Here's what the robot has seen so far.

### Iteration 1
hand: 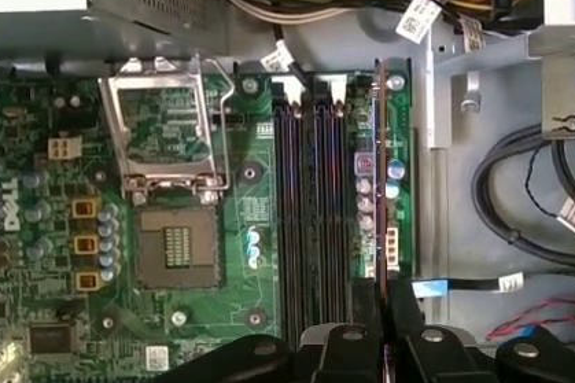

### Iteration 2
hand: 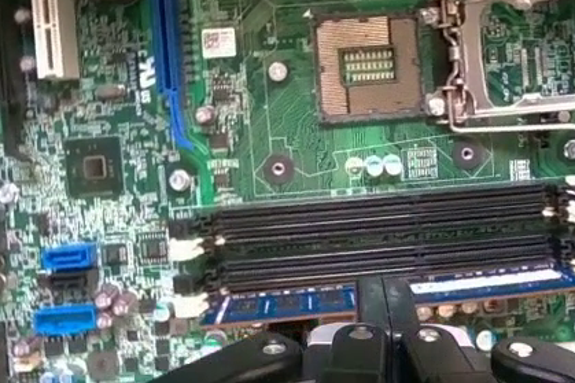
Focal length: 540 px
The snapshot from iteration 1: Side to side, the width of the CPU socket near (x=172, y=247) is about 0.041 metres.
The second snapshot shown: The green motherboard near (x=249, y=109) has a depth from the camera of 0.214 metres.
